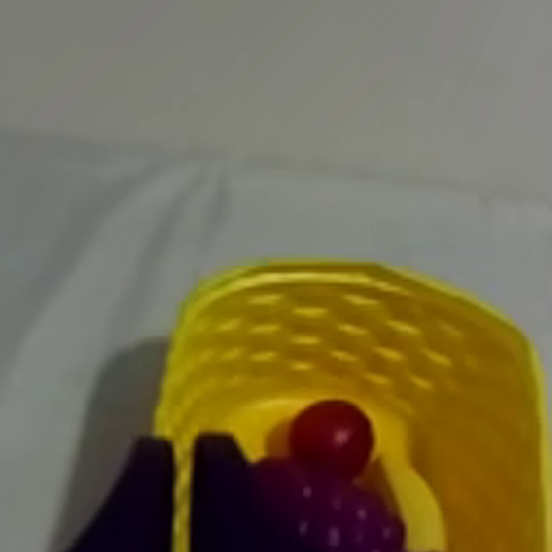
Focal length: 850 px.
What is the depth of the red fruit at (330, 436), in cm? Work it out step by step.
Real size ≈ 4.9 cm
Edge pixels: (292, 424), (372, 451)
Size in the image = √((372 − 292)² + (451 − 424)²) = 84 px
Distance = focal length × real size / size in the image = 850 × 4.9 / 84 = 49.6 cm
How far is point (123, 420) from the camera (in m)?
0.511
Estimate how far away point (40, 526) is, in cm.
46.5
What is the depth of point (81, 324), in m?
0.561
